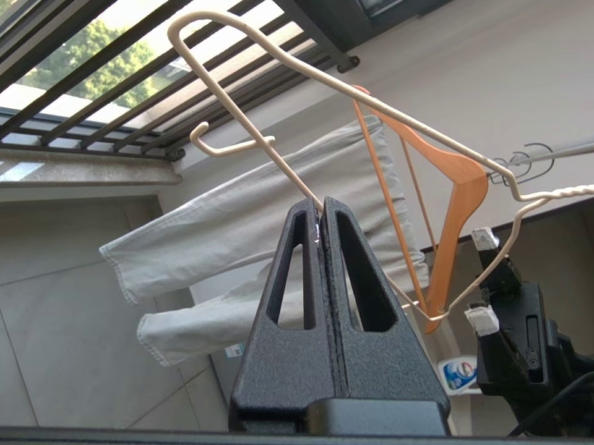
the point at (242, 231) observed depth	39 inches
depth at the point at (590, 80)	46 inches
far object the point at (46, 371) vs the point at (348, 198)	The point at (46, 371)
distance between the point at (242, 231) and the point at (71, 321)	34 inches
